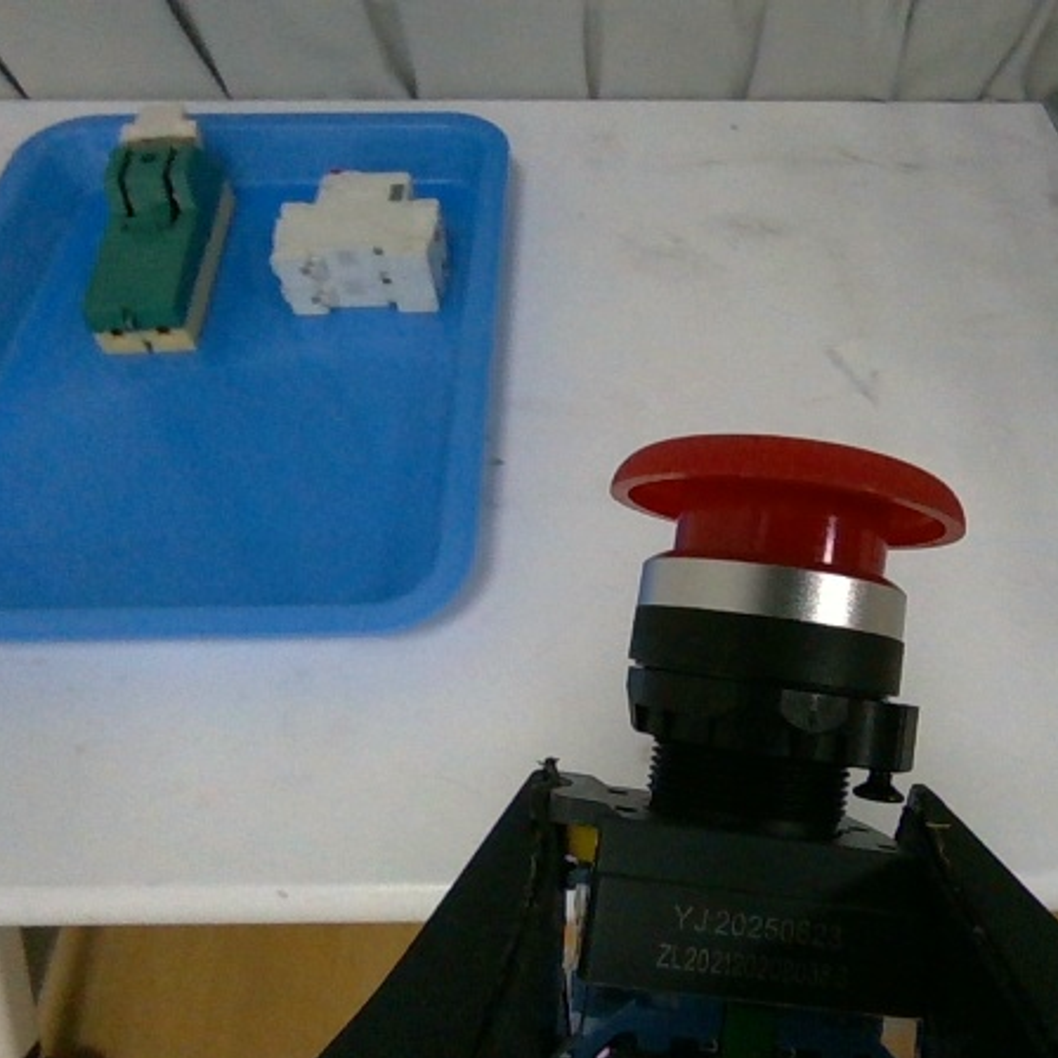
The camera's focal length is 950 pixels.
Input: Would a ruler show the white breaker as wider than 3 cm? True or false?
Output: True
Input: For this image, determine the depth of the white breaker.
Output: ~45.4 cm
